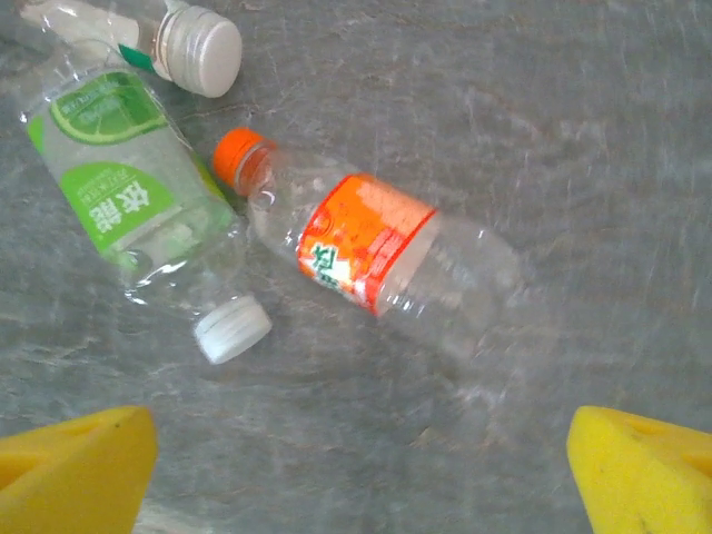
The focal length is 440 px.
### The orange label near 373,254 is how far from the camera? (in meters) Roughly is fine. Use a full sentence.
The orange label near 373,254 is at a depth of 0.18 meters.

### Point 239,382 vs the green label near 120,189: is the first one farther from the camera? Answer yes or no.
yes

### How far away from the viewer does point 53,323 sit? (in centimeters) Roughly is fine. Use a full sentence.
Point 53,323 has a depth from the camera of 24 centimeters.

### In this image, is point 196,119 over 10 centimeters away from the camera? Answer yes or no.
yes

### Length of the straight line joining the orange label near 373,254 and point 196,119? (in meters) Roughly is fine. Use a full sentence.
From the orange label near 373,254 to point 196,119 it is 0.15 meters.

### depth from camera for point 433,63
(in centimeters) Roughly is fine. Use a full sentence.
Point 433,63 is at a depth of 25 centimeters.

